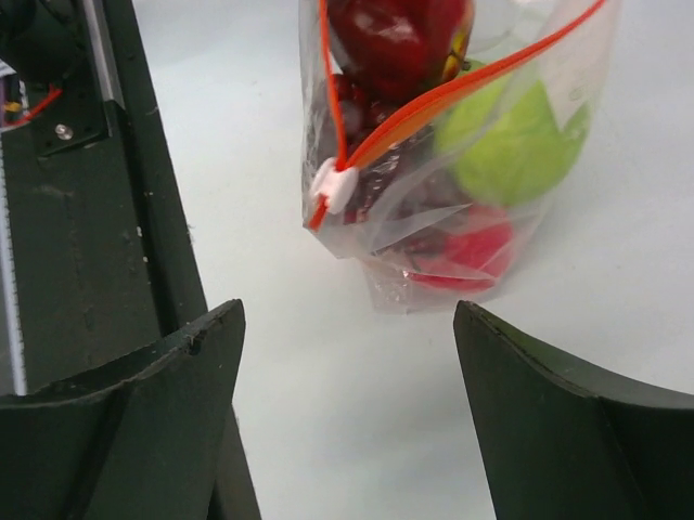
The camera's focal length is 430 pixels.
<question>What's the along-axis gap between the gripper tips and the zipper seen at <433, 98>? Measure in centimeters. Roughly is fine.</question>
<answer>Roughly 5 centimeters.</answer>
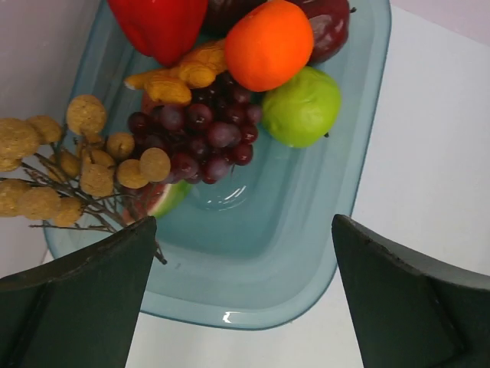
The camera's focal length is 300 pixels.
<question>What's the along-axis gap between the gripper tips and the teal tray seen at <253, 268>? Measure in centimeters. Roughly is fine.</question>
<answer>Roughly 5 centimeters.</answer>
